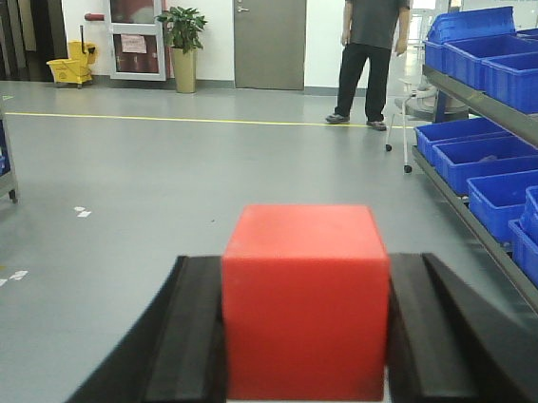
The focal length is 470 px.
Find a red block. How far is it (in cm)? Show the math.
Position in the image: (305, 267)
Edges: (222, 303), (387, 303)
Span in pixels = 387 - 222 = 165 px
True span: about 3.2 cm
Distance = focal length * true span / span in pixels = 470 * 3.2 / 165 = 9.1 cm
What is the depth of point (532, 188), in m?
1.561
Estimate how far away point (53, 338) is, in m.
1.540
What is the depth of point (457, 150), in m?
2.434
